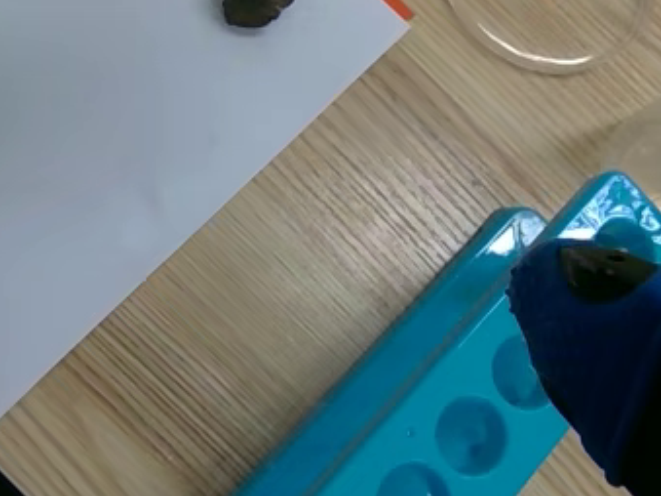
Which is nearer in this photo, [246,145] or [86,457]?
[86,457]

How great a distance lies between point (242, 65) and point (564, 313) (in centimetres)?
20.1

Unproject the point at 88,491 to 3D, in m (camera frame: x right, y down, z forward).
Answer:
(-0.076, 0.076, 0.234)

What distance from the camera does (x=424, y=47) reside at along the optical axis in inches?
11.67

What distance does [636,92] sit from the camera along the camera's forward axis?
0.318m

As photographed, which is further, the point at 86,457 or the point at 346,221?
the point at 346,221

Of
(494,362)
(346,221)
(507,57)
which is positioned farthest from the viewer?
(507,57)

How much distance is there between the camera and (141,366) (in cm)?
24.5

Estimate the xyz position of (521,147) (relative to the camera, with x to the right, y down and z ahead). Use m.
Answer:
(0.073, -0.039, 0.299)

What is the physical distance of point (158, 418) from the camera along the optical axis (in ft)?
0.799

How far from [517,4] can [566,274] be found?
23.8cm

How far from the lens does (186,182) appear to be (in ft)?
0.858

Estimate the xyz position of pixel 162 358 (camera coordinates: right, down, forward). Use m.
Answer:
(-0.055, 0.036, 0.248)

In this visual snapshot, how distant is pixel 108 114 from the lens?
25.9cm

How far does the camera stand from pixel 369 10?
0.294 meters

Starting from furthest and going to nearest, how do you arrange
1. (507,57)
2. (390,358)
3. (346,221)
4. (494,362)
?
(507,57) → (346,221) → (390,358) → (494,362)

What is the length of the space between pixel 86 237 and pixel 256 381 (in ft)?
0.243

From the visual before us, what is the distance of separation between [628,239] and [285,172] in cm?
11.6

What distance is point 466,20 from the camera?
30.4 cm

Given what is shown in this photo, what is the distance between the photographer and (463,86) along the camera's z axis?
29.7 centimetres

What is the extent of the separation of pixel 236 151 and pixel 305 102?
0.032 metres

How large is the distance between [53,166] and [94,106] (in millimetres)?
26
